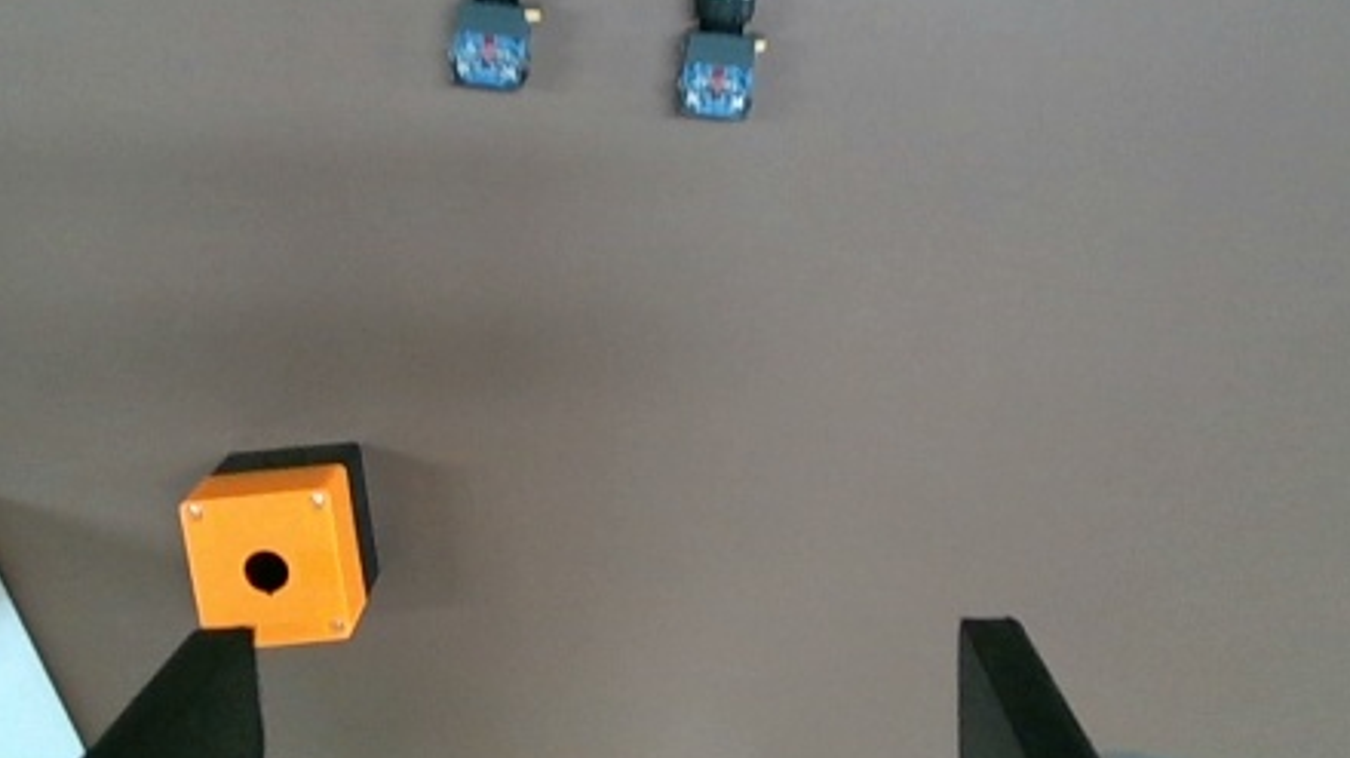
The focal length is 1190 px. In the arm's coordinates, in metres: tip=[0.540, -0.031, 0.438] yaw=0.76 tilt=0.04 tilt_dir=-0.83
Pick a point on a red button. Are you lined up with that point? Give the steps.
Red button: pixel (719, 38)
Going straight down, the gripper lands at: (658, 192)
Gap right in the picture ≈ 0.031 m
Gap up in the picture ≈ 0.077 m
Picture right, in the arm's axes = (cos(yaw), sin(yaw)) = (cos(0.76), sin(0.76)) = (0.725, 0.689)
Picture up, in the arm's axes = (-sin(yaw), cos(yaw)) = (-0.689, 0.725)
Move = gap right × picture right + gap up × picture up = 0.031 × (0.725, 0.689) + 0.077 × (-0.689, 0.725) = (-0.031, 0.077) m
Target = tip + move = (0.540, -0.031) + (-0.031, 0.077) = (0.509, 0.046) m
Distance to move = √((-0.031)² + 0.077²) = 0.083 m
Lined up (within 0.02 m)? 0.083 ≥ 0.02, so no
